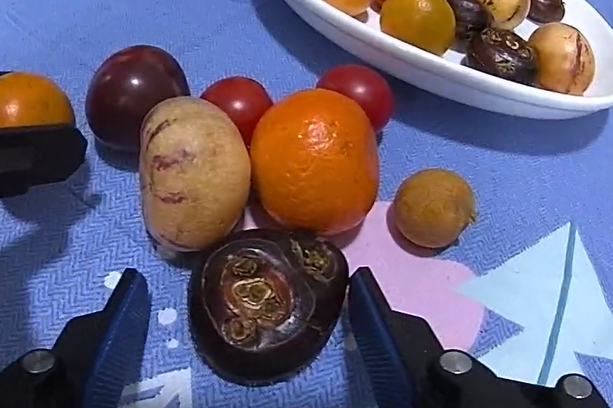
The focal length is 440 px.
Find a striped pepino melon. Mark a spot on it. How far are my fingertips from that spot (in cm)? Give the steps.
Where the fingertips would meet: at (253, 286), depth ≈ 12.9 cm
Striped pepino melon: at (193, 172), depth ≈ 11.2 cm
Ahead = object depth - fingertip depth = 11.2 - 12.9 = -1.7 cm
Right of the fingertips ≈ -1.6 cm
Down from the fingertips ≈ -3.5 cm
Total distance = √(ahead² + right² + down²) = √((-1.7)² + (-1.6)² + (-3.5)²) = 4.2 cm
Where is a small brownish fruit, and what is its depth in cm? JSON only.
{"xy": [433, 207], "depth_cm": 13.2}
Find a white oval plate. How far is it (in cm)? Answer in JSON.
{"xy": [596, 102], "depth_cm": 15.0}
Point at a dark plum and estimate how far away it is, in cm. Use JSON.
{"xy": [137, 95], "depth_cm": 14.2}
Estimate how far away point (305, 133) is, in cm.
12.4
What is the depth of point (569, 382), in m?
0.06
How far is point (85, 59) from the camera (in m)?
0.21
